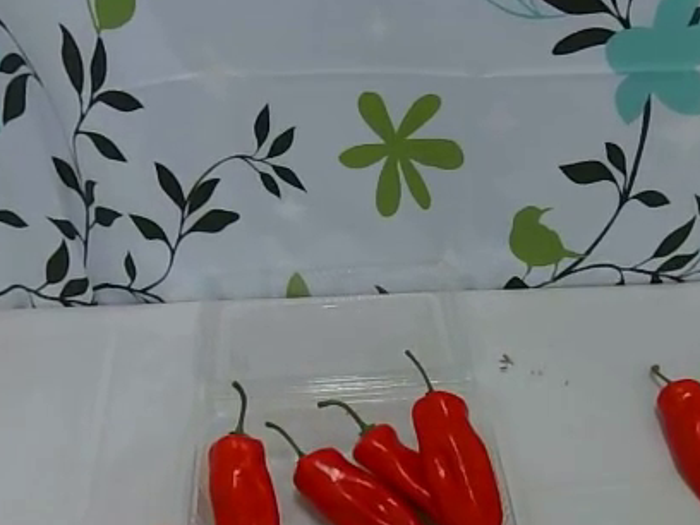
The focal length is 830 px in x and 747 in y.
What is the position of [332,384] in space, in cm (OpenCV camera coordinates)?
(-1.3, 10.8, 66.5)

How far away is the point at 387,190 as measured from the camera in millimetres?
710

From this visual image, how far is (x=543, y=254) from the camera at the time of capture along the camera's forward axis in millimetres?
746

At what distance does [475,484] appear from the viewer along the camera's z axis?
1.780 ft

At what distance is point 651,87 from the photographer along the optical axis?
631 millimetres

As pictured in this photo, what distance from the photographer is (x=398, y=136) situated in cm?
66.8

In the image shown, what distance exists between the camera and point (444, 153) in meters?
0.68

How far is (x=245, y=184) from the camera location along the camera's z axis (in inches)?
27.65

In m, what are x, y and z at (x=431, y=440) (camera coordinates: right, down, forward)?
(0.056, 0.135, 0.570)

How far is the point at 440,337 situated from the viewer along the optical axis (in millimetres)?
729

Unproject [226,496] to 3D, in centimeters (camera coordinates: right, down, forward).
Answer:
(-8.3, 17.5, 56.5)

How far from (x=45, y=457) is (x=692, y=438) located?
0.48m

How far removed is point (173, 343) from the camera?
0.72 meters
